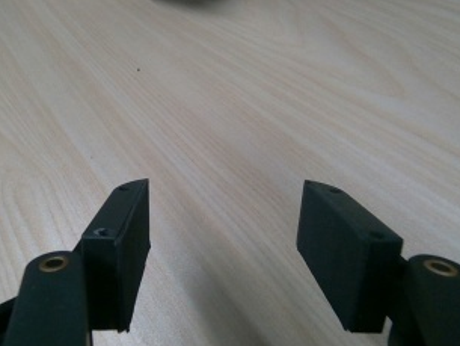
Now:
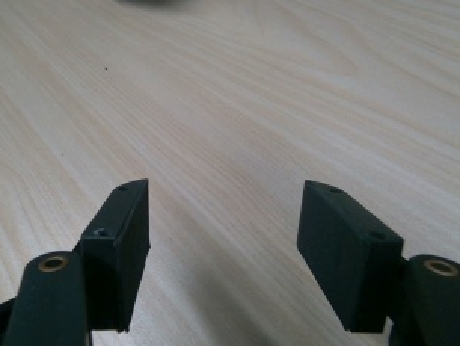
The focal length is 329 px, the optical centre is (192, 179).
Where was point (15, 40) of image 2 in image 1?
[45, 32]
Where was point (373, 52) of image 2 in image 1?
[421, 74]
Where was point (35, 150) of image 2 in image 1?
[63, 150]
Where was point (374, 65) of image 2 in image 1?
[422, 89]
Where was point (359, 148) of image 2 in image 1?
[403, 178]
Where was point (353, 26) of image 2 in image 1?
[401, 45]
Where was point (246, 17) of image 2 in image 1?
[287, 26]
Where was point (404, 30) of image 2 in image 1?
[456, 54]
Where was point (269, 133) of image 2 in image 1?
[308, 153]
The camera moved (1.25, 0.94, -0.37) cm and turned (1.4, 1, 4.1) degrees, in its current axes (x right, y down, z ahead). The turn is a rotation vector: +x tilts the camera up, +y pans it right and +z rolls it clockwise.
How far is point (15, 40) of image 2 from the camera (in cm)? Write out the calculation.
Same point in image 1: (45, 32)
Lens distortion: small
With the camera's turn undone = (45, 32) rotated by (-1.4, -1, -4.1) degrees = (30, 51)
Shift in x = 30 - 15 = 15 px
Pixels from centre = 30 - 192 = -162 px
Depth = (focal length * move right - pixels from centre * move ahead) / shift = (329 * 1.25 - (-162) * (-0.37)) / 15 = (411.25 - 59.94) / 15 = 351.31 / 15 = 23.4 cm
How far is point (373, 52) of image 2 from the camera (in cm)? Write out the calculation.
Same point in image 1: (421, 74)
Lens distortion: small
With the camera's turn undone = (421, 74) rotated by (-1.4, -1, -4.1) degrees = (403, 68)
Shift in x = 403 - 373 = 30 px
Pixels from centre = 403 - 192 = 211 px
Depth = (focal length * move right - pixels from centre * move ahead) / shift = (329 * 1.25 - 211 * (-0.37)) / 30 = (411.25 - (-78.07)) / 30 = 489.32 / 30 = 16.3 cm
